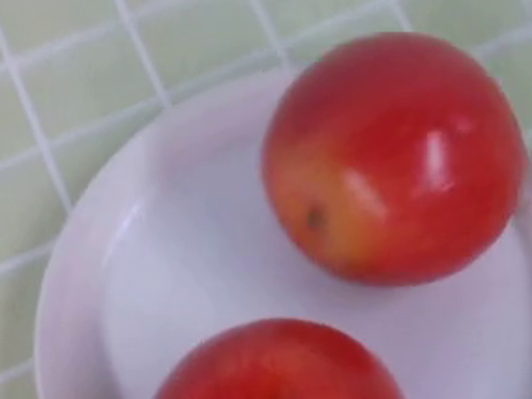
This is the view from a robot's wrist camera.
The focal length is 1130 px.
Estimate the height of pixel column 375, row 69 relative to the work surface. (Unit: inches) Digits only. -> 3.3
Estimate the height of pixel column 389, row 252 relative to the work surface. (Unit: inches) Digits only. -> 2.6
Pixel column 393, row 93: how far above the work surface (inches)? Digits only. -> 3.4
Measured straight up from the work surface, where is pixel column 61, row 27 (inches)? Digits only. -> 0.0
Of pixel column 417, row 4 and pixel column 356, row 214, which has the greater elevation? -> pixel column 356, row 214
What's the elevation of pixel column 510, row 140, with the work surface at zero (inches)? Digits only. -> 2.6
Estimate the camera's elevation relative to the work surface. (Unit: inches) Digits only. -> 14.6
